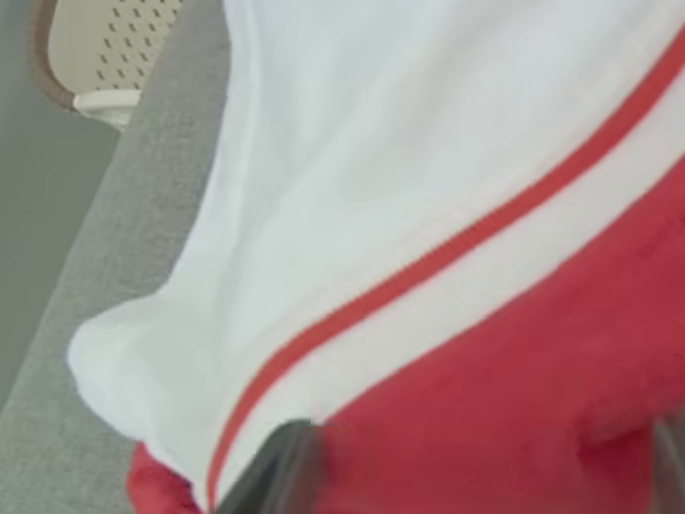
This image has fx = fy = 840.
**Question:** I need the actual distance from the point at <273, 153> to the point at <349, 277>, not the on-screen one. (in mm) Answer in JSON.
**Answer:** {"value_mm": 31}

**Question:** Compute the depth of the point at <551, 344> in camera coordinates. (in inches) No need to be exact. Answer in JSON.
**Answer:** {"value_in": 4}

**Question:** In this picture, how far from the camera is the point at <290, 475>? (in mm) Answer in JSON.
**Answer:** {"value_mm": 94}

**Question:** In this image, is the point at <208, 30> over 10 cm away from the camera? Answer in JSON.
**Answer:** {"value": true}

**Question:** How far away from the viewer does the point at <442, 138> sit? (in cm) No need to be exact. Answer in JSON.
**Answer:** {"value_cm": 12}

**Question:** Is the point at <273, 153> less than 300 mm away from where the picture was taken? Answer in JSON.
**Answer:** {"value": true}

